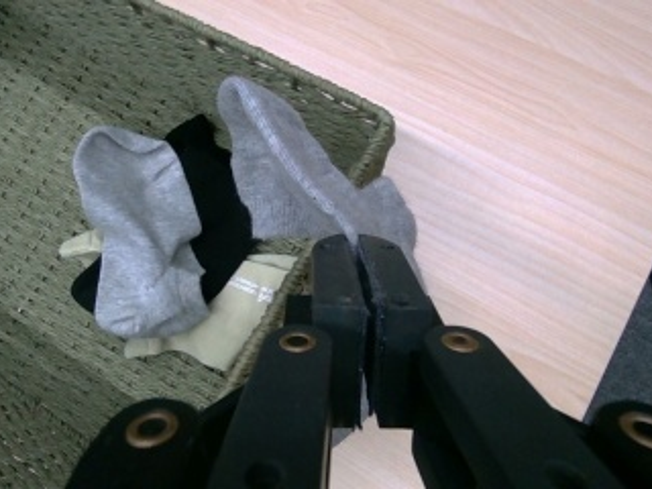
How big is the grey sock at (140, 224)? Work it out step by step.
Actual size ≈ 13.0 cm
Opposite edges: (126, 131), (157, 334)
Size in pixels = √((157 − 126)² + (334 − 131)²) = 205 px
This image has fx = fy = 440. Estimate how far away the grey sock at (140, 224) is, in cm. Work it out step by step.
Depth = focal length × actual size ÷ size in pixels = 440 × 13.0 ÷ 205 = 27.9 cm
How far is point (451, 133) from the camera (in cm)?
33.2
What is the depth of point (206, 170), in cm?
30.9
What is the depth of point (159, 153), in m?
0.29
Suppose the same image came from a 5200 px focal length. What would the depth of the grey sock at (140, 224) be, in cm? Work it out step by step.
Depth = focal length × actual size ÷ size in pixels = 5200 × 13.0 ÷ 205 = 329.8 cm
